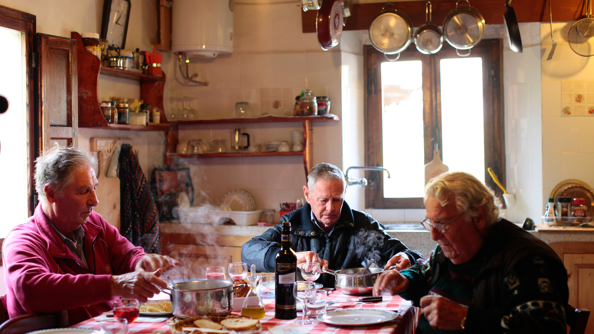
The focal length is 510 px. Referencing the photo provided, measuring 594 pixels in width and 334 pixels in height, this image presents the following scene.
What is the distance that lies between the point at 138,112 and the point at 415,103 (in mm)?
2251

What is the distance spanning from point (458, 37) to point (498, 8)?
462mm

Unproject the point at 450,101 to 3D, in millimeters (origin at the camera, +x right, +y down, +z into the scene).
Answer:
(1293, -554, 4312)

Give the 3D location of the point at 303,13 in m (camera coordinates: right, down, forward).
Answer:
(0.06, -1.22, 4.07)

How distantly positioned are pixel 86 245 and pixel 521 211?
3307 millimetres

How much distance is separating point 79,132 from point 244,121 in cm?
125

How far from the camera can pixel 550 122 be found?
3.94 meters

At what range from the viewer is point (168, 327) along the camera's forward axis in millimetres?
1666

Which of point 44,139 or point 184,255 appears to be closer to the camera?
point 44,139

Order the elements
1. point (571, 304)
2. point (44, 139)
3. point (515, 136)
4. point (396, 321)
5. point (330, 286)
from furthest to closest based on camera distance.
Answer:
1. point (515, 136)
2. point (571, 304)
3. point (44, 139)
4. point (330, 286)
5. point (396, 321)

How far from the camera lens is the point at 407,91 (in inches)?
172

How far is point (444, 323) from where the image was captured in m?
1.49

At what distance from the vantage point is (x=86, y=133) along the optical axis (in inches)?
136

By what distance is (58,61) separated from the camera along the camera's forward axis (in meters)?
2.99

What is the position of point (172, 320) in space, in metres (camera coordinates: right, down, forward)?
(-0.41, 0.50, 1.67)

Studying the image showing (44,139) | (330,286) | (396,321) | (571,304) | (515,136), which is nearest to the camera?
(396,321)

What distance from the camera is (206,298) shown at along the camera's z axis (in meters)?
1.55

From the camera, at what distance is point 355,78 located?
432cm

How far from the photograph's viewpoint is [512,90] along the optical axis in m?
4.15

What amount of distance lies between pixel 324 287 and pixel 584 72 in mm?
2901

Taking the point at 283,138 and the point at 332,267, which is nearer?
the point at 332,267

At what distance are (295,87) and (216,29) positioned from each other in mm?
775
